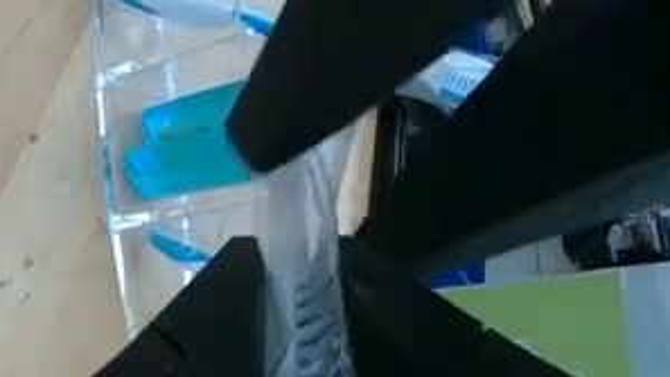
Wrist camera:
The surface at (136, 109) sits 0.33 m from the camera.
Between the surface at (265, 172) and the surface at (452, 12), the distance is 0.03 m.
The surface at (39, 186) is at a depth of 0.28 m.
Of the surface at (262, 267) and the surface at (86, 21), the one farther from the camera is the surface at (86, 21).
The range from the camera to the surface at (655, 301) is 0.34 m.
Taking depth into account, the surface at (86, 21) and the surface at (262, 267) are 0.26 m apart.
